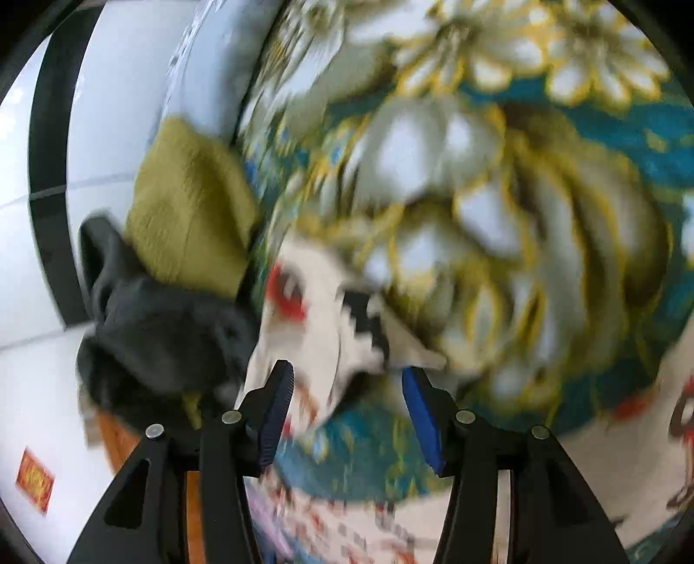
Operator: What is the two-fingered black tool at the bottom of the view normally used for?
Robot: It is a gripper, used for grasping and picking up objects.
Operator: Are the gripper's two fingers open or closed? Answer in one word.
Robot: Open
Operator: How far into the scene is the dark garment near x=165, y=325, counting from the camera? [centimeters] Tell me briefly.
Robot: Estimated at 21.5 cm.
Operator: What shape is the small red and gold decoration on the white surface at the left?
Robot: It is a four-sided, diamond-like shape.
